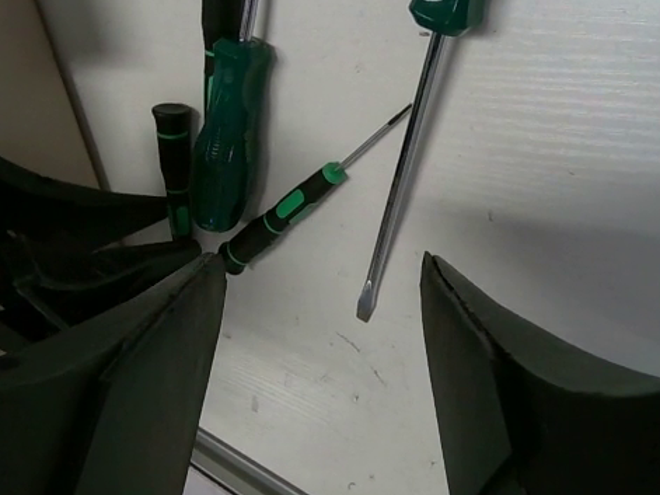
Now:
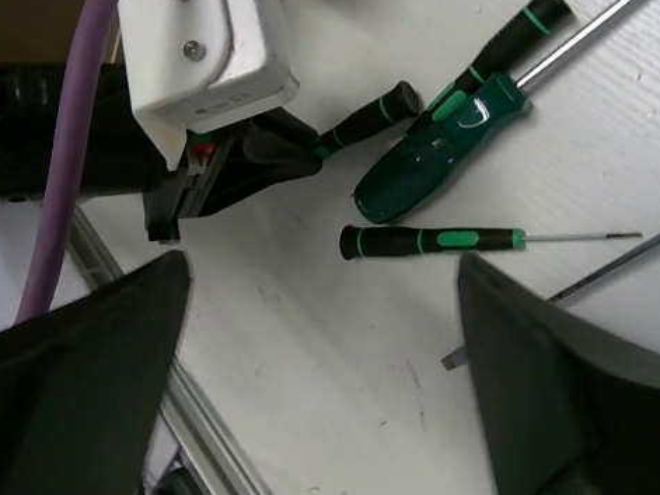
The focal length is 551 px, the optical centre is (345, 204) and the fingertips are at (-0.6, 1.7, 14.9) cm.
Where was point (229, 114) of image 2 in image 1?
out of view
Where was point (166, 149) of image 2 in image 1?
out of view
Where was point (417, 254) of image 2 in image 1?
[277, 236]
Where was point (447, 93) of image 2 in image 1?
[206, 84]
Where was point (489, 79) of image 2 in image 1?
[215, 52]
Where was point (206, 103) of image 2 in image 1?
out of view
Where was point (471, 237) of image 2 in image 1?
[298, 196]
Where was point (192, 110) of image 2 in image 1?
out of view
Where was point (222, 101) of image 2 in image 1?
out of view
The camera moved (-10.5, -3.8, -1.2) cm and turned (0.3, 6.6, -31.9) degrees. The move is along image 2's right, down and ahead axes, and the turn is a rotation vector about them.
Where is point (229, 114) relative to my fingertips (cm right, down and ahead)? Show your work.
In image 1: out of view, so can't triangulate
Estimated depth ≈ 17.7 cm
Right of the camera = (x − centre x) × depth ÷ focal length = (229 − 345) × 17.7 ÷ 551 = -3.7 cm
Down from the camera = (y − centre y) × depth ÷ focal length = (114 − 204) × 17.7 ÷ 551 = -2.9 cm
From the fingertips = (right, down, depth) − fingertips = (-3.7, -2.9, 17.7) − (-0.6, 1.7, 14.9) = (-3.1, -4.6, 2.8) cm
If I closed now, would that point be between the fingertips? no
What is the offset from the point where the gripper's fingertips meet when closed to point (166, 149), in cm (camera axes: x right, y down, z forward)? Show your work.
In image 1: out of view, so can't triangulate
Estimated depth ≈ 18.6 cm
Right of the camera = (x − centre x) × depth ÷ focal length = (166 − 345) × 18.6 ÷ 551 = -6.0 cm
Down from the camera = (y − centre y) × depth ÷ focal length = (149 − 204) × 18.6 ÷ 551 = -1.9 cm
From the fingertips = (right, down, depth) − fingertips = (-6.0, -1.9, 18.6) − (-0.6, 1.7, 14.9) = (-5.4, -3.6, 3.7) cm
If I closed now, would that point be between the fingertips? no
